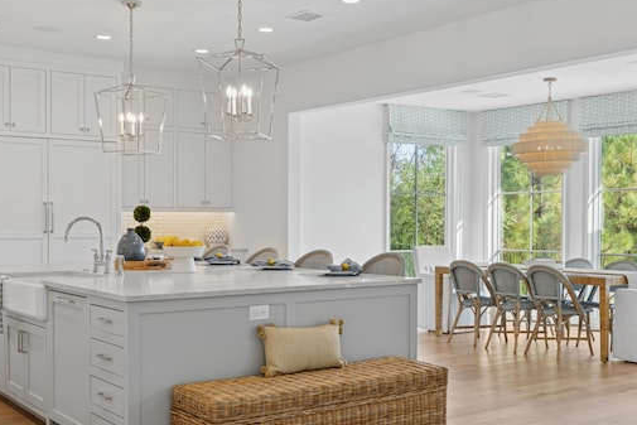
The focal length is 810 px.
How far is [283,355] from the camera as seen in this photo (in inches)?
154

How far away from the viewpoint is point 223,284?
13.8 feet

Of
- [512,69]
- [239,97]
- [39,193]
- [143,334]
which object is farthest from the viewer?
[39,193]

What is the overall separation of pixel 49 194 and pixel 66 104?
92cm

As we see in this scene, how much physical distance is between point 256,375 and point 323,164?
5493mm

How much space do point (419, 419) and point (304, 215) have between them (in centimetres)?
519

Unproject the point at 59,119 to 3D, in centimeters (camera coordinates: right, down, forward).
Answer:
(-255, -92, 798)

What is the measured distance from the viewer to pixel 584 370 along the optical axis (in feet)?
21.6

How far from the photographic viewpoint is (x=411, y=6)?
20.4ft

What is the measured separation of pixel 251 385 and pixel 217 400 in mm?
311

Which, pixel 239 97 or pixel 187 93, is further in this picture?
pixel 187 93

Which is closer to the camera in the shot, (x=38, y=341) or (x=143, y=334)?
(x=143, y=334)

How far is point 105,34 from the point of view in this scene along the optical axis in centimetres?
717

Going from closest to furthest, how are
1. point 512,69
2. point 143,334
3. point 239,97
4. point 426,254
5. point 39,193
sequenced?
1. point 143,334
2. point 239,97
3. point 512,69
4. point 39,193
5. point 426,254

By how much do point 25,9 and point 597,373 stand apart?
5.33 meters

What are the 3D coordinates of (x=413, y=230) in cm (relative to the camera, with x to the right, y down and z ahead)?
(122, 23, 1043)

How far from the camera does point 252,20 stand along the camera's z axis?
6.65m

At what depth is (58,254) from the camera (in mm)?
7998

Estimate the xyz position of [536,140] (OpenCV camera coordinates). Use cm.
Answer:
(218, -72, 816)

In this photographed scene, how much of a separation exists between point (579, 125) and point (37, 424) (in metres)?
7.32

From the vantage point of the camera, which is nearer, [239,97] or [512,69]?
[239,97]

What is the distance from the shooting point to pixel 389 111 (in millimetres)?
9920

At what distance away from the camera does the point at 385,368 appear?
4080mm
